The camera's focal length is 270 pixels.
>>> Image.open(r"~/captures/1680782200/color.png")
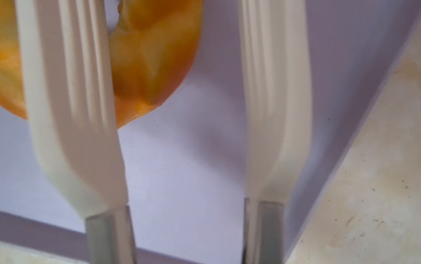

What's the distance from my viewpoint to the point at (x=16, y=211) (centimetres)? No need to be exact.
14
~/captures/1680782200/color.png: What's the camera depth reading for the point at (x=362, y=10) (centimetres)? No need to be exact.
14
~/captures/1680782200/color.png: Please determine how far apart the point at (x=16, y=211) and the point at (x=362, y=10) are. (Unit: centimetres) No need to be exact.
21
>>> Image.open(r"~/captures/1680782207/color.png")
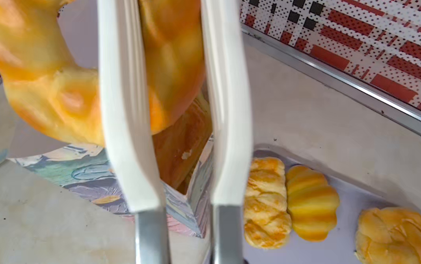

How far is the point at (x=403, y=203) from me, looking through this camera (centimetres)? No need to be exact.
39
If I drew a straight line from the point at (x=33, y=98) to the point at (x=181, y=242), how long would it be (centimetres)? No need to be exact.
31
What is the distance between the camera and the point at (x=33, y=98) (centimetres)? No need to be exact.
10
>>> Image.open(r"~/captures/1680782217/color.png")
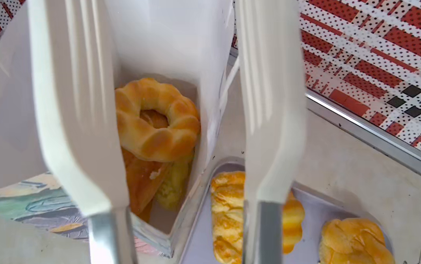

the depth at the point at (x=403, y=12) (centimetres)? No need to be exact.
36
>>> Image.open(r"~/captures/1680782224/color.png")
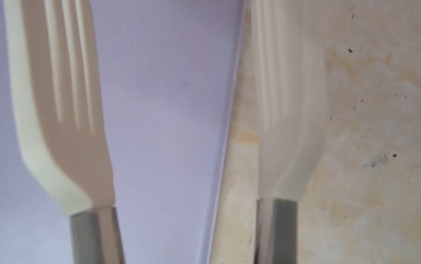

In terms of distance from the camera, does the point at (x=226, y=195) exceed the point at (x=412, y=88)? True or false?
False
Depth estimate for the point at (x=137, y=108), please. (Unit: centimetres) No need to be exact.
24
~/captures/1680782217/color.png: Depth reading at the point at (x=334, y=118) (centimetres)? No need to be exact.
49
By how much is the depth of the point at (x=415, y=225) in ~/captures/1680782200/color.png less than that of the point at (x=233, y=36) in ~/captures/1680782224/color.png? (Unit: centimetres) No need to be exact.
6
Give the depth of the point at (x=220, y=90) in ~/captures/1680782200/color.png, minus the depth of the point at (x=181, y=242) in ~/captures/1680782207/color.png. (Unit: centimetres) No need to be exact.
-23
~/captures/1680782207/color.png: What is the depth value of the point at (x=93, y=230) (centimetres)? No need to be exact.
37
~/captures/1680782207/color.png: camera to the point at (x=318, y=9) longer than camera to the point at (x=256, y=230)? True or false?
True
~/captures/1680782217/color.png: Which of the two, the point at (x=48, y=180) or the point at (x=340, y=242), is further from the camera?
point at (x=340, y=242)
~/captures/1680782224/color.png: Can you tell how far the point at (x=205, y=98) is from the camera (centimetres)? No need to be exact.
25
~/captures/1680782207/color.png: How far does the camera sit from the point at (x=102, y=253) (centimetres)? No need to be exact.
36
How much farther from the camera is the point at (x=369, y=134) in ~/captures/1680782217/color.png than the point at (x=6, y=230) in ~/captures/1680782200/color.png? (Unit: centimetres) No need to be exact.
35
